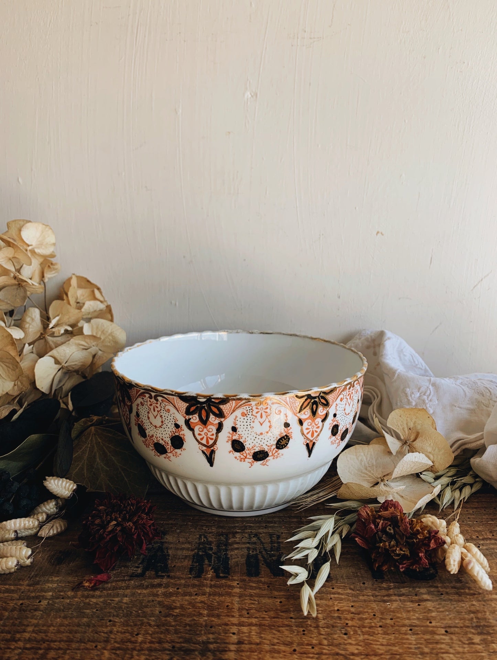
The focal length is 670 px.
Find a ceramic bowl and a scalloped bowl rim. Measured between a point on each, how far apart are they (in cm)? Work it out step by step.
Ceramic bowl: pixel (241, 420), depth ~ 40.9 cm
Scalloped bowl rim: pixel (236, 395), depth ~ 40.6 cm
Offset across the image ~ 1.6 cm
Depth offset = 40.9 - 40.6 = 0.3 cm
Distance = sqrt(offset across the image**2 + depth offset**2) = sqrt(1.6**2 + 0.3**2) = 1.6 cm
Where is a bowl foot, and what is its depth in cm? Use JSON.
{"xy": [239, 493], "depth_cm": 43.7}
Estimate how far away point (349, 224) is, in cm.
56.7
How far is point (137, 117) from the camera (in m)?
0.54
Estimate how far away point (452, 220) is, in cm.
56.8
